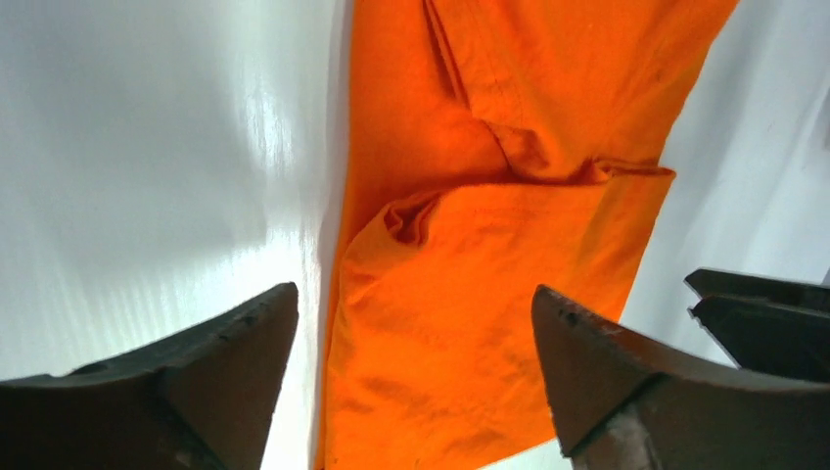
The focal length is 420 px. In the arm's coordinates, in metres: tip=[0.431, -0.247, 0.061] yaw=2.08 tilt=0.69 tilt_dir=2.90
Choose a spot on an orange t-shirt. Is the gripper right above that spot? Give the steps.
Orange t-shirt: at (489, 245)
Where the gripper would land: (370, 255)
Error right in the image ≈ 0.060 m
Error up in the image ≈ -0.006 m (measured parallel to the ground, though from here the point appears above the landing spot)
Image right, in the arm's axes = (cos(yaw), sin(yaw)) = (cos(2.08), sin(2.08)) = (-0.487, 0.873)
Image up, in the arm's axes = (-sin(yaw), cos(yaw)) = (-0.873, -0.487)
Move = error right × image right + error up × image up = 0.060 × (-0.487, 0.873) + (-0.006) × (-0.873, -0.487) = (-0.024, 0.055) m
Goal = tip + move = (0.431, -0.247) + (-0.024, 0.055) = (0.407, -0.192) m
Length of the move = √((-0.024)² + 0.055²) = 0.060 m
Lined up (within 0.02 m)? 0.060 ≥ 0.02, so no
